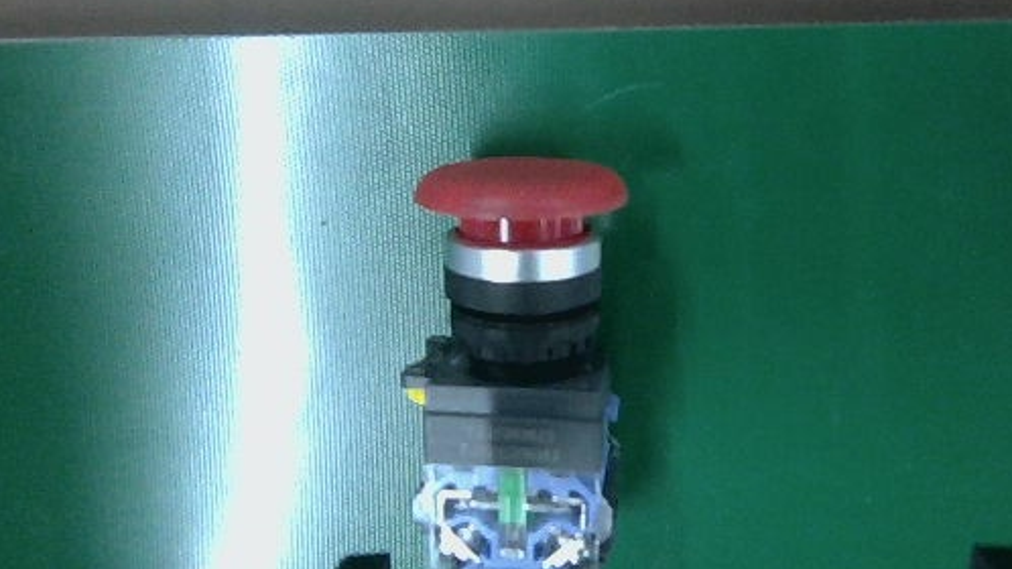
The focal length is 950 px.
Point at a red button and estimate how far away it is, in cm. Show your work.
Pixel: (504, 200)
Opposite edges: (417, 202), (624, 202)
Apparent size = 624 - 417 = 207 px
Real size ~ 4.0 cm
Distance = focal length * real size / apparent size = 950 * 4.0 / 207 = 18.4 cm
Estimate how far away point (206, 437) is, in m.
0.205
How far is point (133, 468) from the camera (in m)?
0.207
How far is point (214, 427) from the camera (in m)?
0.205
